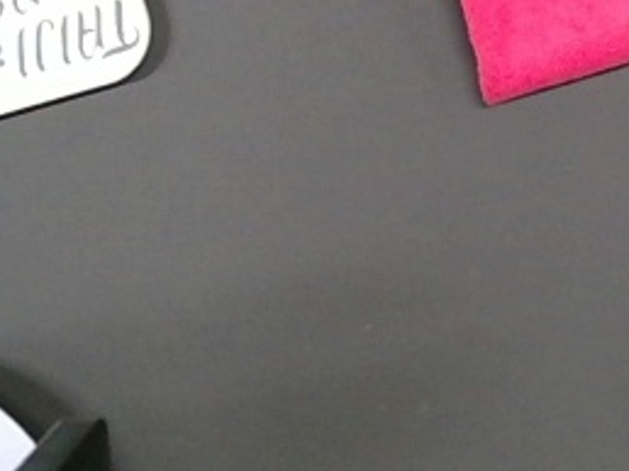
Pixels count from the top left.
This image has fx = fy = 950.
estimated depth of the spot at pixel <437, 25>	53.5 cm
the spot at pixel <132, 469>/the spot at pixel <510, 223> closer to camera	The spot at pixel <510, 223>
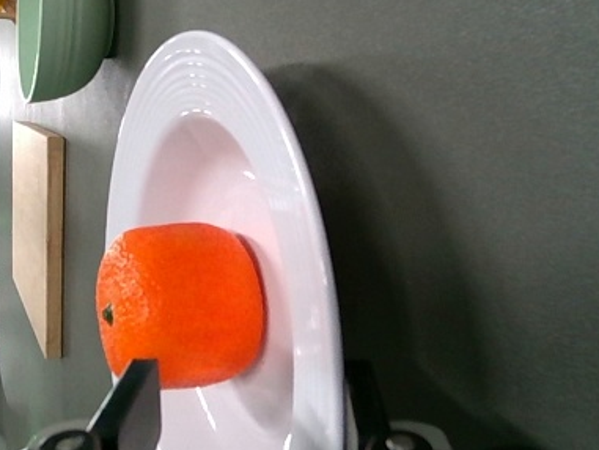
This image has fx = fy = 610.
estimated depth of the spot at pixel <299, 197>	15.1 cm
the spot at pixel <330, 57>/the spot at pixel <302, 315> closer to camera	The spot at pixel <302, 315>
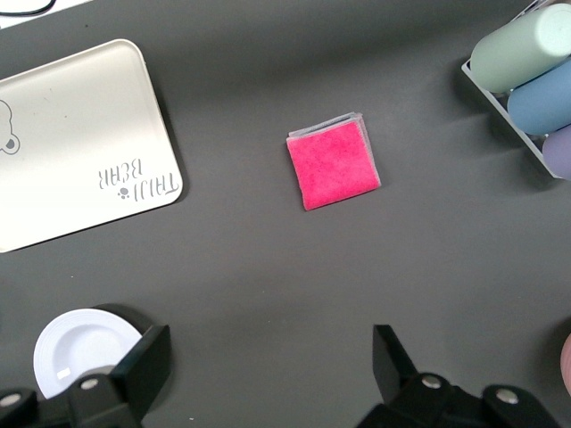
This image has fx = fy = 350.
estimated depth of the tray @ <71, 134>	57.0 cm
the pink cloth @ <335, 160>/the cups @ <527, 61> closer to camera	The cups
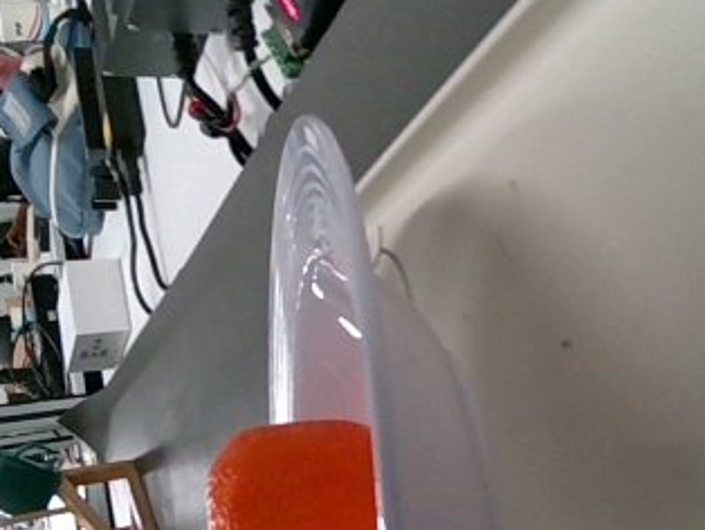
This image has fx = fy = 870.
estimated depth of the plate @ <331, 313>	26.4 cm
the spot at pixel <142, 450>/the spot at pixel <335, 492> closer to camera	The spot at pixel <335, 492>
